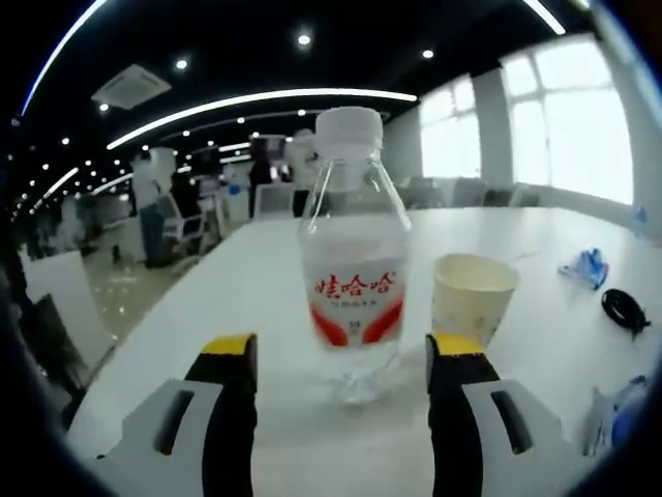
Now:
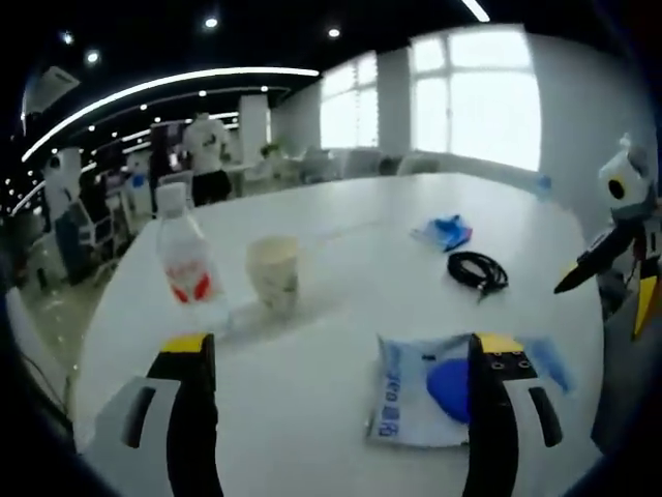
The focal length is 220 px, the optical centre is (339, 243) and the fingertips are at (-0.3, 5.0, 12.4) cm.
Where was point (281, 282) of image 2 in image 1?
[492, 320]
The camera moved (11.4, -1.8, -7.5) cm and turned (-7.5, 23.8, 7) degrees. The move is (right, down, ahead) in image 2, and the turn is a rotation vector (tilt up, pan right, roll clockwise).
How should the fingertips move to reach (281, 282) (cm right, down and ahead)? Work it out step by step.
Match in image 1: (492, 320)
Lens distortion: too large to triangulate
Depth ≈ 22.8 cm
Right of the camera ≈ -6.1 cm
Down from the camera ≈ 4.2 cm
Offset = (right, down, depth) - fingertips = (-6.1, 4.2, 22.8) - (-0.3, 5.0, 12.4) = (-5.8, -0.8, 10.4) cm
Is that point where the fingertips would close? no
